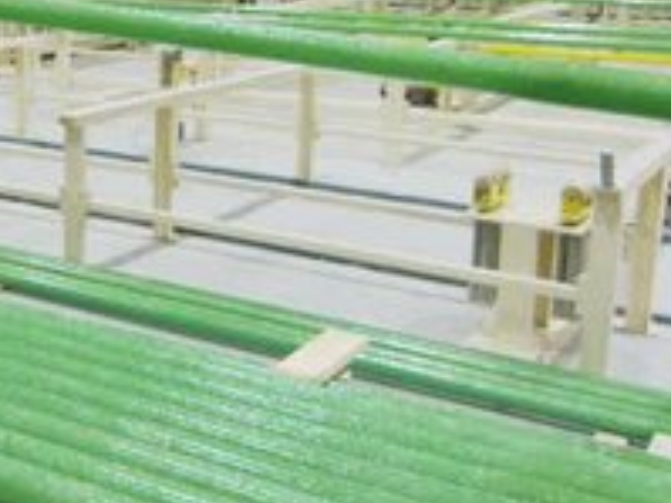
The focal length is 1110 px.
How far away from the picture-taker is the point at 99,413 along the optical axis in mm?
1556

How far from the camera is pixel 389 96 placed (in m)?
5.91

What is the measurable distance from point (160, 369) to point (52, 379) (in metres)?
0.18

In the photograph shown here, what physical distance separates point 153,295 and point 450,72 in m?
1.10

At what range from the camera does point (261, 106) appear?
7.14 metres

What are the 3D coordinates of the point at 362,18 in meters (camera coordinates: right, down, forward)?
(0.12, -1.07, 5.13)

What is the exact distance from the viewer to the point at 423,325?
4013 millimetres

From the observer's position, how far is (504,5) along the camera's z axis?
8151mm

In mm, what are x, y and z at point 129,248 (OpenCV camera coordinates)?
(-856, -8, 4584)

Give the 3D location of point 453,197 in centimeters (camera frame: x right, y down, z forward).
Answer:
(55, -28, 576)

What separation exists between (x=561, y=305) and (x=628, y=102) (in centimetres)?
273

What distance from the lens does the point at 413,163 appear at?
21.2ft

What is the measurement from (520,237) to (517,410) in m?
1.57

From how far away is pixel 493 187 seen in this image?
3.74 metres

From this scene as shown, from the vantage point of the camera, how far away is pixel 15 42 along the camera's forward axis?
19.3 ft

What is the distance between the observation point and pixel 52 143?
249 inches
